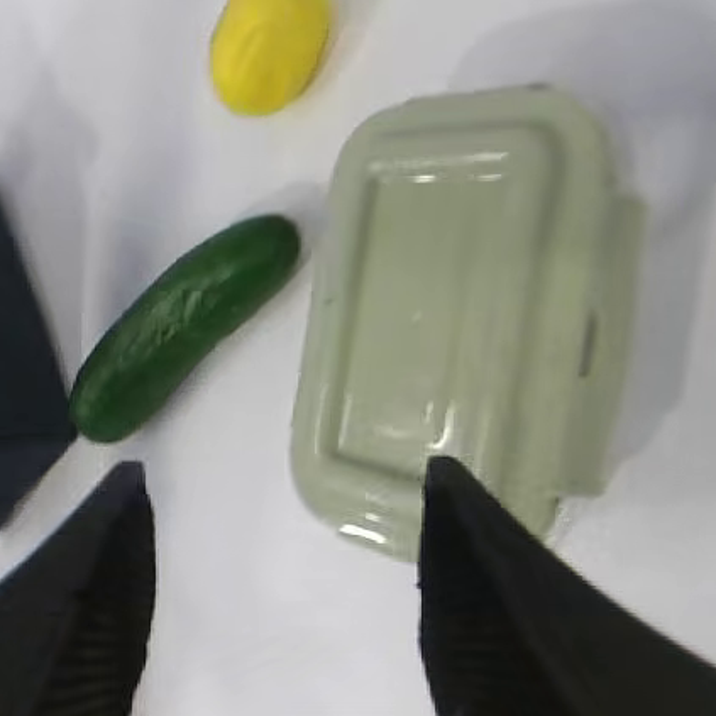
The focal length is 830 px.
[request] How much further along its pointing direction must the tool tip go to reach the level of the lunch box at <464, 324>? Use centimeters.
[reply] 12.0 centimeters
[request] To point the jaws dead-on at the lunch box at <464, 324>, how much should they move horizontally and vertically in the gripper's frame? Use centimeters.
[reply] right 5.5 centimeters and down 2.1 centimeters
